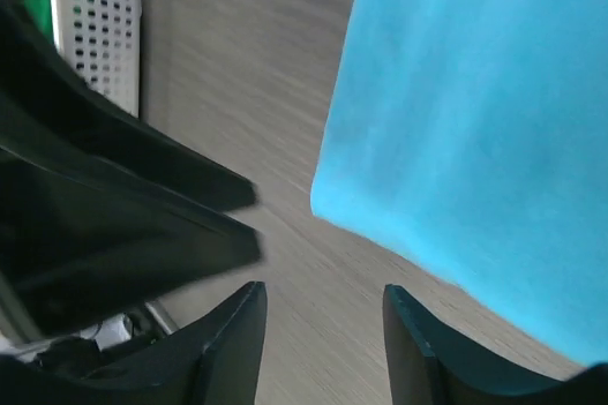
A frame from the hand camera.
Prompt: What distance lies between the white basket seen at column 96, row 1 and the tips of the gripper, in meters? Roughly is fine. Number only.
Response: 0.39

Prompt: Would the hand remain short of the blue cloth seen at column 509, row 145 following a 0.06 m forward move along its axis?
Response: yes

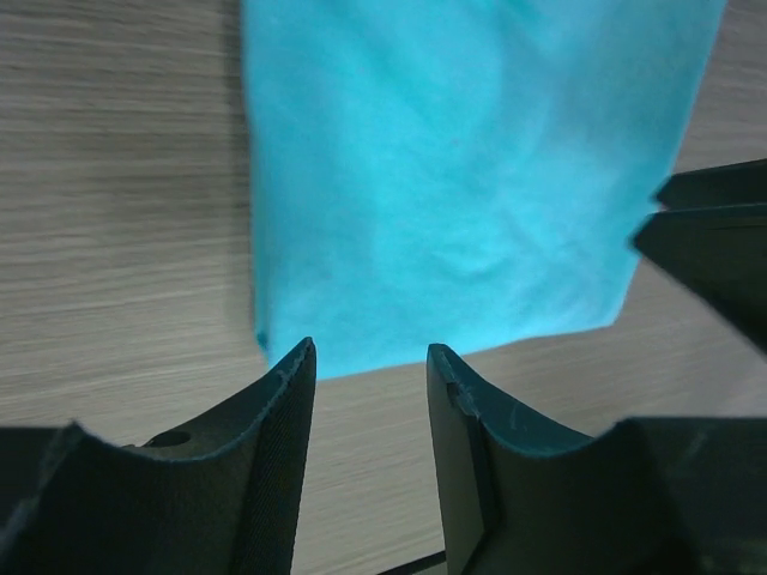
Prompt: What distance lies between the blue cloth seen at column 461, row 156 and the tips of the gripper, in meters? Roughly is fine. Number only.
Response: 0.09

